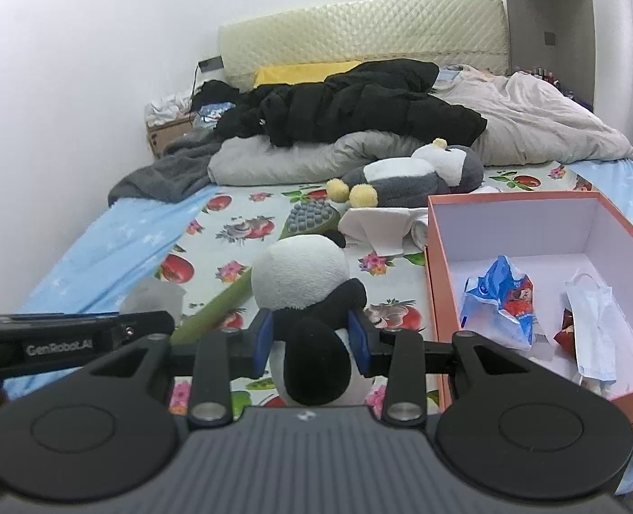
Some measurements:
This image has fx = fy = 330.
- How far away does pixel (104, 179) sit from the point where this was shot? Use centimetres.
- 144.1 cm
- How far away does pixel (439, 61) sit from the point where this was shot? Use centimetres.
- 165.8 cm
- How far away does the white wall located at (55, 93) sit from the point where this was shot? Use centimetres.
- 102.5 cm
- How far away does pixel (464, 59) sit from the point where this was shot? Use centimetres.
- 162.0 cm
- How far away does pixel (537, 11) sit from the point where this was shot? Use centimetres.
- 132.7 cm
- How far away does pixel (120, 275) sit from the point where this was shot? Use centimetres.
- 60.3 cm
